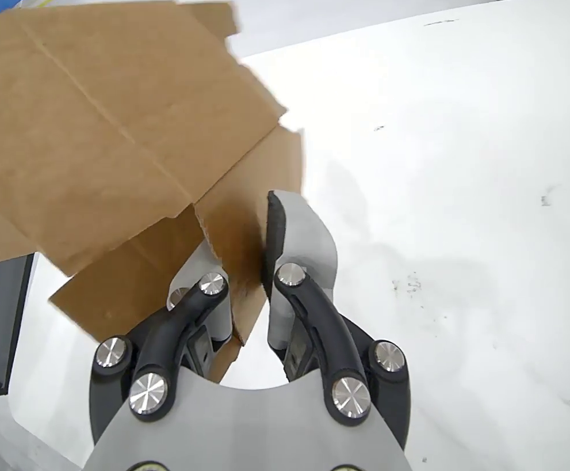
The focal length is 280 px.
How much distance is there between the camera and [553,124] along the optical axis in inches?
9.66

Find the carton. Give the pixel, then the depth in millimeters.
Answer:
[82, 129], 78 millimeters

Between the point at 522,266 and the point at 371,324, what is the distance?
137 millimetres

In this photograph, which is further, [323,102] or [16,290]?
[16,290]

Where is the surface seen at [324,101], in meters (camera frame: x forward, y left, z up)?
(0.330, -0.046, 0.166)

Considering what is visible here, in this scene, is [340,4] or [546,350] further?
[340,4]

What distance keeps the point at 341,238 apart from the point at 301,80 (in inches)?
8.55

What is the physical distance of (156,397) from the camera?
59 millimetres

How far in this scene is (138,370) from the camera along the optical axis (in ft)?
0.21

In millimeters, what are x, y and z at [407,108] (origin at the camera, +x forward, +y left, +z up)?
(294, -132, 138)

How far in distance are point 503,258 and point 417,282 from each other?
0.07 metres

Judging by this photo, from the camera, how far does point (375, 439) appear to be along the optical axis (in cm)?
5.9

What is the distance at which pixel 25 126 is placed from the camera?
0.07m

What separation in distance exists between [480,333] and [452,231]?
0.09 metres

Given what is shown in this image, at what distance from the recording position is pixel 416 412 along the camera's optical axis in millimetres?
246

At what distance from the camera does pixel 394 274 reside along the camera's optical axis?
27.1cm

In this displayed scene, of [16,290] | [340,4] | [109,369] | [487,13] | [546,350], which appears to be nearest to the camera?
[109,369]

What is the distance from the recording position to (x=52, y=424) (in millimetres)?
378
